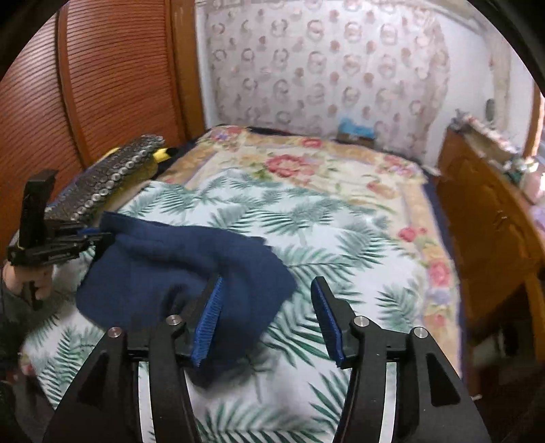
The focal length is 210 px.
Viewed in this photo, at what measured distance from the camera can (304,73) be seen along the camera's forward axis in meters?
1.466

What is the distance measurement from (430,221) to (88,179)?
1150 millimetres

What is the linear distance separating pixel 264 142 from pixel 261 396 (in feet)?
4.174

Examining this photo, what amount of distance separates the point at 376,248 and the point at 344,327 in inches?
9.45

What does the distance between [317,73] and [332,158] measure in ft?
3.346

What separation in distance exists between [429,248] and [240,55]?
2.096m

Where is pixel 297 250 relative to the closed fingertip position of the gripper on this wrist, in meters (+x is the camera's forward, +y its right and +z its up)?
(0.154, 0.041, 0.004)

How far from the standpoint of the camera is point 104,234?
0.780ft

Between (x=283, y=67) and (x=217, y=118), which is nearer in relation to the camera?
(x=283, y=67)

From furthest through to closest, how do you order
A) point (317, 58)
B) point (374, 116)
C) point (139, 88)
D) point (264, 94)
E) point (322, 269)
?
point (264, 94) → point (374, 116) → point (317, 58) → point (139, 88) → point (322, 269)

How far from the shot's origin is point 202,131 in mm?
2081

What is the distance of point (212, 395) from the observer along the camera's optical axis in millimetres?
152

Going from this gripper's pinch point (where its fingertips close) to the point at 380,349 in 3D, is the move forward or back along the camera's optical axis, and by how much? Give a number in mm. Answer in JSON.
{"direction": "back", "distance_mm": 73}

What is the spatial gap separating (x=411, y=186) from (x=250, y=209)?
0.961 m

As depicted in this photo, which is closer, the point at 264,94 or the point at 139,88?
the point at 139,88

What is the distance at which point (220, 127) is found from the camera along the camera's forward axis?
1.347m

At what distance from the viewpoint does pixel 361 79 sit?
132.3cm

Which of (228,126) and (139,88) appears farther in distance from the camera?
(228,126)

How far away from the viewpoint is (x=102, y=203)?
1.034ft

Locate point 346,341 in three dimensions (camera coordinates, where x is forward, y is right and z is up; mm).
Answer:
(66, 30, -43)

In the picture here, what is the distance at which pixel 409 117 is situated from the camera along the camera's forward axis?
1.316m

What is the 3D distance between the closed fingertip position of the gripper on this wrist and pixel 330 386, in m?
0.137

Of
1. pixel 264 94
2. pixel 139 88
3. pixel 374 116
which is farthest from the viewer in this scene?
pixel 264 94

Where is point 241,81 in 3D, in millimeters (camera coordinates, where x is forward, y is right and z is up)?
(1688, -244, 1414)

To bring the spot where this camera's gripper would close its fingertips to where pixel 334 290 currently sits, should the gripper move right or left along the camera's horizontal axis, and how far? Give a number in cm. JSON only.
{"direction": "right", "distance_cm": 8.1}

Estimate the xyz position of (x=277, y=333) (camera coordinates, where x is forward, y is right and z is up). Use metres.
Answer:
(0.203, 0.012, -0.113)

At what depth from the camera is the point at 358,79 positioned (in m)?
1.327
